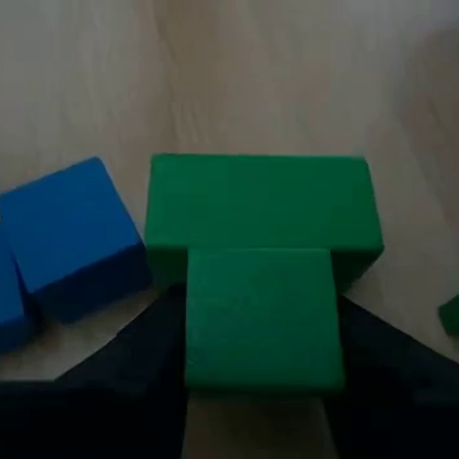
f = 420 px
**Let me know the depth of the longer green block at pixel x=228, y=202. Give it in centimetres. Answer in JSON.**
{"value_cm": 9.7}

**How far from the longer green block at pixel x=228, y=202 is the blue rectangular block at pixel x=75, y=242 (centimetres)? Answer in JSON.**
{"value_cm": 3.9}

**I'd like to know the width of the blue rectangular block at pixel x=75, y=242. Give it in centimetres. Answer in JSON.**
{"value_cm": 2.9}

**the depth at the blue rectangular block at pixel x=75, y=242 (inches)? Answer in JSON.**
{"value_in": 4.0}

